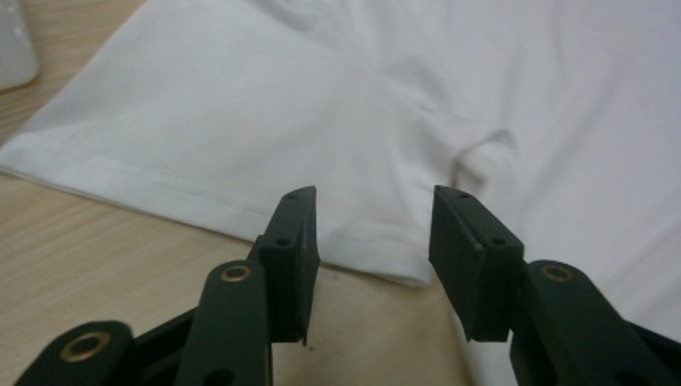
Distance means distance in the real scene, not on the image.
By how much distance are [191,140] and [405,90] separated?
101mm

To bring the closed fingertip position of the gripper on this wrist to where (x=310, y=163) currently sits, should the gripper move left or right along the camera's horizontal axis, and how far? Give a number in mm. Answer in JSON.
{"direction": "left", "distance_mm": 22}

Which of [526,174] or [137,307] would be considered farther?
[526,174]

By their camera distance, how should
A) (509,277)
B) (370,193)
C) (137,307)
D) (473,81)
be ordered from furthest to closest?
(473,81), (370,193), (137,307), (509,277)

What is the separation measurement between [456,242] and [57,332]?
4.79 inches

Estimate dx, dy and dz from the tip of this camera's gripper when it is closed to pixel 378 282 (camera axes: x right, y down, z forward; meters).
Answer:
(0.004, 0.024, 0.009)

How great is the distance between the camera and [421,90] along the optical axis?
17.0 centimetres

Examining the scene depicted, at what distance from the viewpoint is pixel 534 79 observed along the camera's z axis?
18.3cm

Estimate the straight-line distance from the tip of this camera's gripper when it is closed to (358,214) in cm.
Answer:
2.0

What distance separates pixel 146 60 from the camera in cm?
16.6

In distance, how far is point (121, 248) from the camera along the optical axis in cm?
12.1

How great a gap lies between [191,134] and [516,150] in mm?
143

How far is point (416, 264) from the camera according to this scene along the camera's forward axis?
12.6cm

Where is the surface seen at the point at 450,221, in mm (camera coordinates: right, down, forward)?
(27, 7, 87)

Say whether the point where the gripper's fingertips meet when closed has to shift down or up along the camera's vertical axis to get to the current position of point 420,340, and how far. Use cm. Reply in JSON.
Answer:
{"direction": "down", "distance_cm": 4.1}

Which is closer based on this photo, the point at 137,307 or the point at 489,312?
the point at 489,312

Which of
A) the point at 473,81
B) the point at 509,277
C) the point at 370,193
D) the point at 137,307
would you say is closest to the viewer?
the point at 509,277

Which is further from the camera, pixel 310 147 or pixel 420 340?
pixel 310 147

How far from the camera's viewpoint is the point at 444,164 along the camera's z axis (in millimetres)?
150

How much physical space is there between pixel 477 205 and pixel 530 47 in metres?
0.156

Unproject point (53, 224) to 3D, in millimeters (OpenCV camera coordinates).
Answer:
(-102, 11, 123)

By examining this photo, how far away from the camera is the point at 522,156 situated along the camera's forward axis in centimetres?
15.7

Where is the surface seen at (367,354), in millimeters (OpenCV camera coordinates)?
(8, 51, 111)

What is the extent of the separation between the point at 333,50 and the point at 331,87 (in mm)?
26

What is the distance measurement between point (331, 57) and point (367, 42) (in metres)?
0.023

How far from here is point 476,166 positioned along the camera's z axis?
0.150 m

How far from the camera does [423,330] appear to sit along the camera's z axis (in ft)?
0.380
